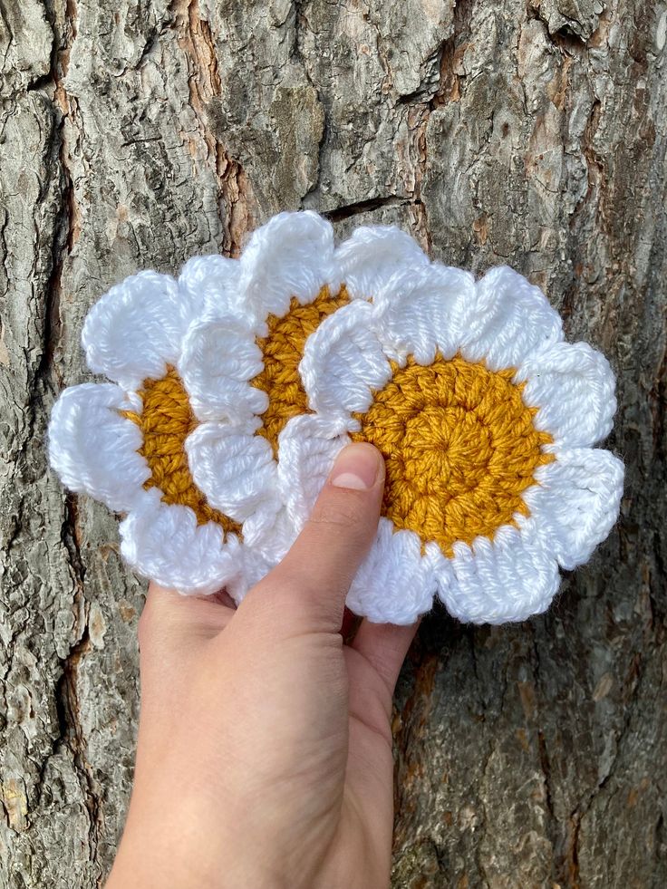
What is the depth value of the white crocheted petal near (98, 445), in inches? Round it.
That's 12 inches.
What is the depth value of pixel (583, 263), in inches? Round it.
That's 14 inches.
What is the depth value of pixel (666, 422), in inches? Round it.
That's 14 inches.
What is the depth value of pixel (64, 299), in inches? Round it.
That's 14 inches.
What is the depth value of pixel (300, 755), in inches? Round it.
That's 11 inches.
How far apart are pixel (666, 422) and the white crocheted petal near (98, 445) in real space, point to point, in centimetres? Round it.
~23 centimetres
